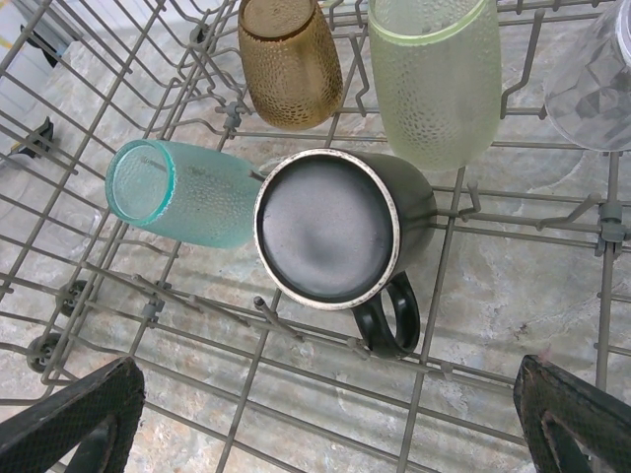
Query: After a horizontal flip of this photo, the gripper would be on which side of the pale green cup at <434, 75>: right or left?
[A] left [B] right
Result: B
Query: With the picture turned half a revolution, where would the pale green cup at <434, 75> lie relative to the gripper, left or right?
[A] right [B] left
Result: B
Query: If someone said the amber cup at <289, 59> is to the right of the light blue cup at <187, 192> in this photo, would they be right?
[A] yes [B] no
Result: A
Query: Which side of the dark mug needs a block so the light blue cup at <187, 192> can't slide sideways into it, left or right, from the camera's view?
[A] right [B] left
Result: B
